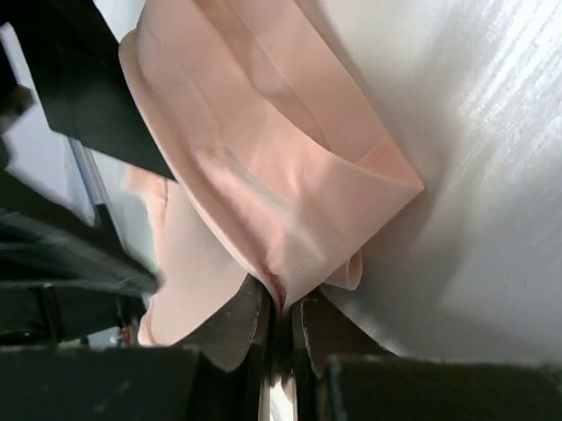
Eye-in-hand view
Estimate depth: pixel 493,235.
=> Around 8.7 cm.
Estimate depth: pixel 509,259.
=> Around 8.5 cm.
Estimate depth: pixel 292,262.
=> Around 10.3 cm.
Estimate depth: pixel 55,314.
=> Around 38.2 cm.
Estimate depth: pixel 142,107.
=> Around 13.0 cm.
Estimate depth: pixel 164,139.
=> Around 12.5 cm.
